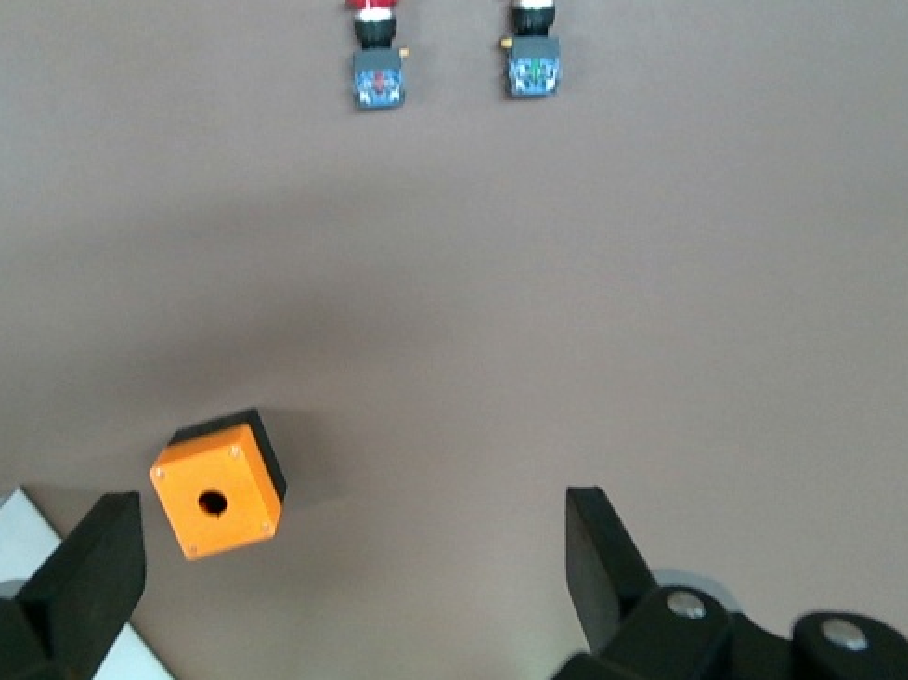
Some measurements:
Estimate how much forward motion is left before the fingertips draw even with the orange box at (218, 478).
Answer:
The approach-axis offset between the TCP and the orange box at (218, 478) is 34.7 centimeters.
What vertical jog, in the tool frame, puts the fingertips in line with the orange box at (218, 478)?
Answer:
The TCP, moving up or down in the gripper frame to center on the orange box at (218, 478), needs to go 15.6 centimeters down.
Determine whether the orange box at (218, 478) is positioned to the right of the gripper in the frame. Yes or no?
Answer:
no
